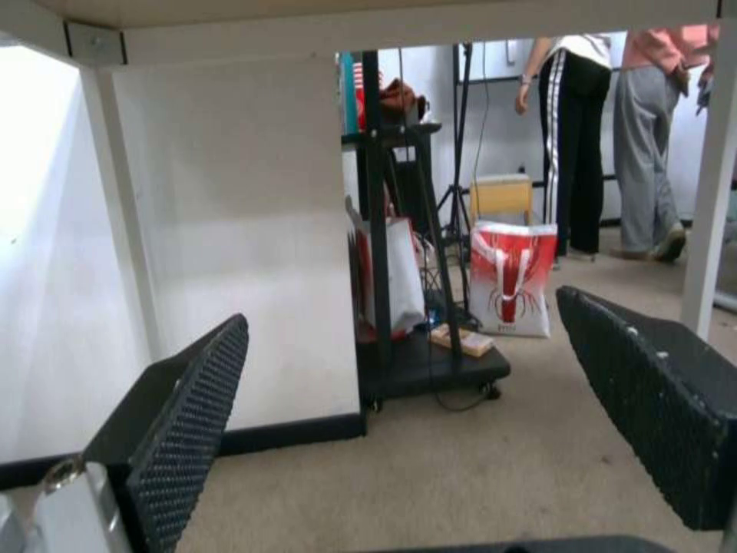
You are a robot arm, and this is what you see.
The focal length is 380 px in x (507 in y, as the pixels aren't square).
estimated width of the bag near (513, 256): 0.26m
